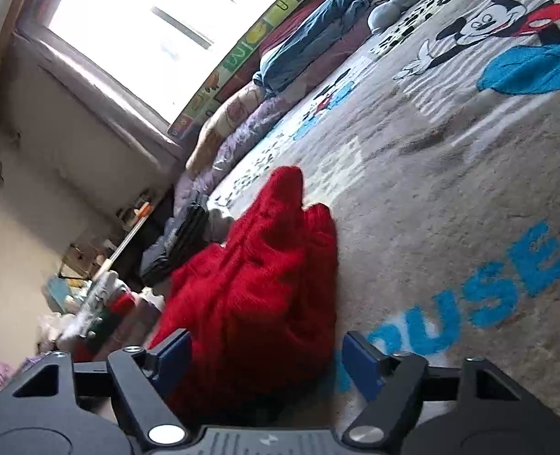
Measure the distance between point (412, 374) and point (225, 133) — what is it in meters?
1.486

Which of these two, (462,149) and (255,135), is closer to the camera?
(462,149)

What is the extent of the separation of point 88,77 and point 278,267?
205.8 cm

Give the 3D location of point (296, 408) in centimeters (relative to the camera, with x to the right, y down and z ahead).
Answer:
(1.0, 9.7, 16.6)

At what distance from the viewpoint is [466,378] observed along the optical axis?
0.066 m

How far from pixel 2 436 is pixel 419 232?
20.0cm

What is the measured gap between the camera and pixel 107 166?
2.027m

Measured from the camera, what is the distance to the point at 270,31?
4.904ft

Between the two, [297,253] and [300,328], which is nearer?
[300,328]

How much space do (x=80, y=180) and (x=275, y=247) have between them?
2.430 meters

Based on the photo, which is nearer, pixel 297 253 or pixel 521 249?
pixel 521 249

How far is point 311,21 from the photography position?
1150 mm

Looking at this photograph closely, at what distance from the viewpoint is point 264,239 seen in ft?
0.669

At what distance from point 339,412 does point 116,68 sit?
220.4 cm

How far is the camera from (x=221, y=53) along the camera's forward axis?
167.9 centimetres

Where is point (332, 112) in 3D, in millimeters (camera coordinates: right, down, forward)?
(98, -213, 601)

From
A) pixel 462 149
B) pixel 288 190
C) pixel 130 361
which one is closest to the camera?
pixel 130 361

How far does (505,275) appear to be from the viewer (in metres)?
0.117

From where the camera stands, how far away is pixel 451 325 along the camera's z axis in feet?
0.412

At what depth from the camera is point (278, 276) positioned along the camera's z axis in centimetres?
18.0

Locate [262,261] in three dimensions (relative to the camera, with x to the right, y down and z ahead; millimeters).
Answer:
(-10, 19, 193)

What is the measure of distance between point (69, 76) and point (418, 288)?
2189mm

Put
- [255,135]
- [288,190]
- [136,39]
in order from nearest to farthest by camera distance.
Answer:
[288,190]
[255,135]
[136,39]
